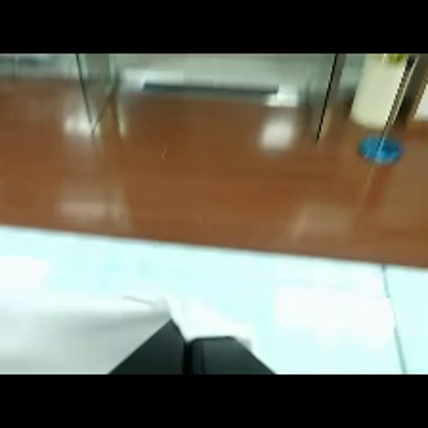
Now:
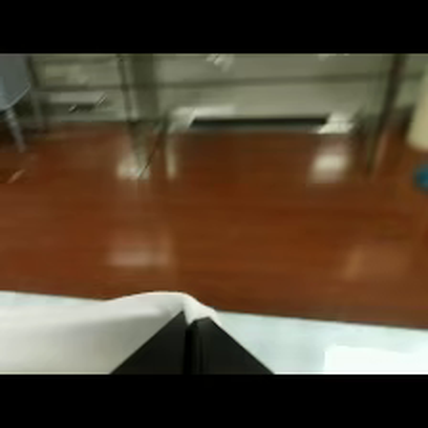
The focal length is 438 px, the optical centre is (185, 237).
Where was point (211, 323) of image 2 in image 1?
on the gripper
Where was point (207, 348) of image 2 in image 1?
on the gripper
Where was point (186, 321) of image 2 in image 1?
on the gripper
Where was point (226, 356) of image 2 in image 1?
on the gripper
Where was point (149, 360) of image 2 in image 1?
on the gripper
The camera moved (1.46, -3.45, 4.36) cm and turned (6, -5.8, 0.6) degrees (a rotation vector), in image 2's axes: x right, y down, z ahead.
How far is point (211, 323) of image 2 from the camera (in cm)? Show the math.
In image 1: it moves with the camera, so can't triangulate
Estimated depth ≈ 17.8 cm
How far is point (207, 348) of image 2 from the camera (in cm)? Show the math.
In image 1: it moves with the camera, so can't triangulate
Estimated depth ≈ 15.3 cm
